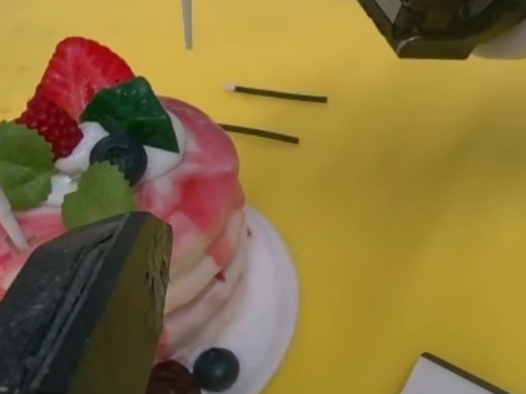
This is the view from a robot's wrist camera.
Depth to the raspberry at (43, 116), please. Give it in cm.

Roughly 17.4 cm

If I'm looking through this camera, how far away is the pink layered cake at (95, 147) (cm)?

Roughly 17.5 cm

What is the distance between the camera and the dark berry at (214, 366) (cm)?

Roughly 17.6 cm

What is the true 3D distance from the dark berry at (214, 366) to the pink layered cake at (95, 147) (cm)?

Roughly 7.4 cm

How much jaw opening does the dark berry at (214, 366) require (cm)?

Roughly 1.3 cm

